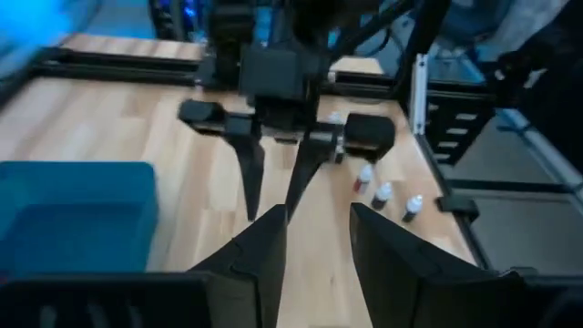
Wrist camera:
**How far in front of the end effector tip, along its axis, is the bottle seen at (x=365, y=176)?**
30.5 centimetres.

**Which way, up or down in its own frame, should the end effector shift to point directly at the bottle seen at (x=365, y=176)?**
Go down.

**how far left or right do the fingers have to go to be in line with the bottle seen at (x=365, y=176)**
Around 9.4 centimetres to the right.

